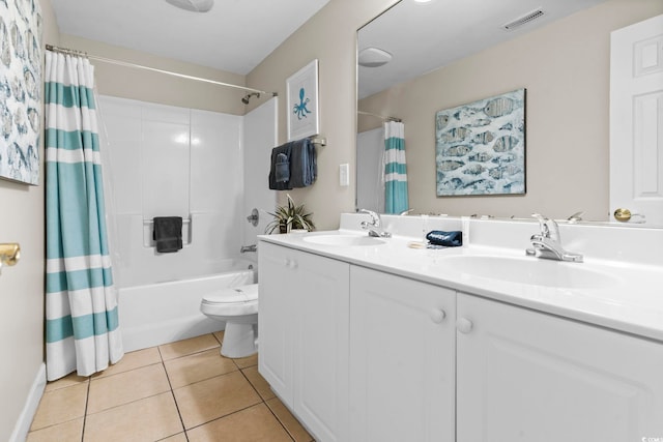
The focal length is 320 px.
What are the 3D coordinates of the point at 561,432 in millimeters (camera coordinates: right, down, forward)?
(397, 364, 553)

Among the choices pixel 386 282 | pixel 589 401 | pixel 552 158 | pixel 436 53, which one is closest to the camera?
pixel 589 401

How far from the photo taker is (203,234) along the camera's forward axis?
3143 mm

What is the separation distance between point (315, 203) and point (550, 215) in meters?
1.44

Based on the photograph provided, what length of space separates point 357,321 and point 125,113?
2793mm

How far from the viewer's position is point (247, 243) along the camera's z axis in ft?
10.8

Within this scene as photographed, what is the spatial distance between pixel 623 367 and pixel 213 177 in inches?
126

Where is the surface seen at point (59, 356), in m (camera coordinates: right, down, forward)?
(-1.52, 0.76, 1.79)

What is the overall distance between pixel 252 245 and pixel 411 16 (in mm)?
2241

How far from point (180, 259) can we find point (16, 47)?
213 centimetres

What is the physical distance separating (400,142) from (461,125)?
1.12ft

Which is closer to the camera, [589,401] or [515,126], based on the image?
[589,401]

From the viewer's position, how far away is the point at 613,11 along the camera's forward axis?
954 mm

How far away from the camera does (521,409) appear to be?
603 millimetres

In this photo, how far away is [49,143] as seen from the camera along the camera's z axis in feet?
5.74

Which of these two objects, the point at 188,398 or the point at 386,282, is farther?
the point at 188,398

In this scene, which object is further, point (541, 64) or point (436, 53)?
point (436, 53)

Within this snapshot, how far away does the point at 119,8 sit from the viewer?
85.7 inches

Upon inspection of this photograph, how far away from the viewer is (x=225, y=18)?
7.49 feet

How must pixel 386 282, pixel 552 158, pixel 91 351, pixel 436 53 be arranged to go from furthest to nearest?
pixel 91 351, pixel 436 53, pixel 552 158, pixel 386 282

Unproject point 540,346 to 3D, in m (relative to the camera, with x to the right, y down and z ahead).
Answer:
(0.38, 0.23, 0.58)

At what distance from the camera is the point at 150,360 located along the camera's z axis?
2.02m

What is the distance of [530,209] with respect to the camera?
1138mm
